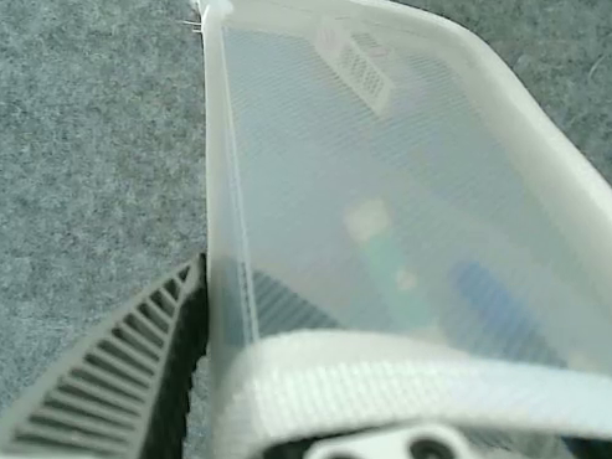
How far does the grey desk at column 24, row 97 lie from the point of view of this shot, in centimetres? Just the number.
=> 21.9
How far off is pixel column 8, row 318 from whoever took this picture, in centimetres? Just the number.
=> 22.5
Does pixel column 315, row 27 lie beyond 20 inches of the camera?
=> nope
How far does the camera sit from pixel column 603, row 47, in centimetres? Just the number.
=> 26.3
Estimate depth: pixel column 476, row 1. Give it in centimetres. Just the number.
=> 25.2
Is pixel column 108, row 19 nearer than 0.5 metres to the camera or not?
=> yep
